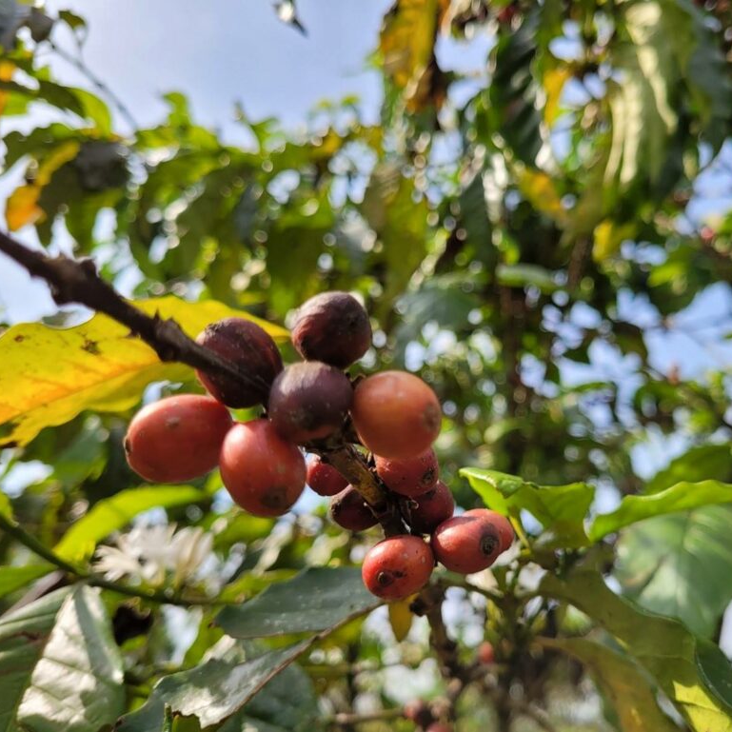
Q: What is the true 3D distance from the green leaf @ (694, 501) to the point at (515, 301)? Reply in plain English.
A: Straight-line distance, the green leaf @ (694, 501) to the point at (515, 301): 23.1 cm.
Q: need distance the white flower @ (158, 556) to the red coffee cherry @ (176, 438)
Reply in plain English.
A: The distance separating the white flower @ (158, 556) and the red coffee cherry @ (176, 438) is roughly 12.9 cm.
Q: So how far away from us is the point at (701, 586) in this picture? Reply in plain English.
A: The z-distance from the camera to the point at (701, 586) is 21.4 cm.
